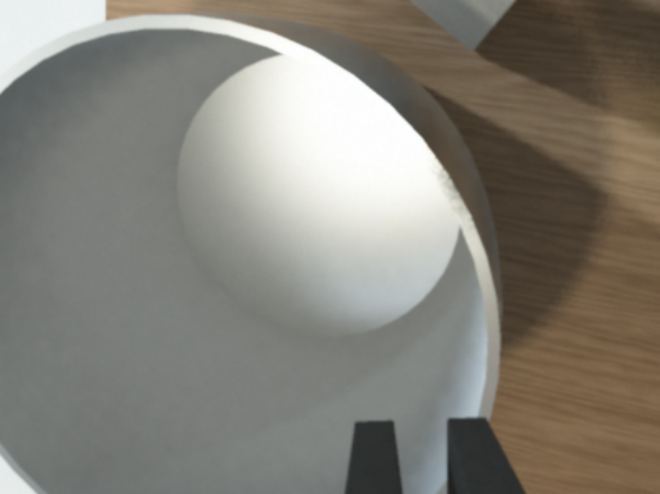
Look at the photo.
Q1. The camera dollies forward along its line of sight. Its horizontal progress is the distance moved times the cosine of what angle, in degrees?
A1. about 66°

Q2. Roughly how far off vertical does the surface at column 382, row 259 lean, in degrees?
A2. about 90°

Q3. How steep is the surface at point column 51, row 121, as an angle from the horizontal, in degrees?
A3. about 85°

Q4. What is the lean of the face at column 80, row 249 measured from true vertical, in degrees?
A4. about 7°

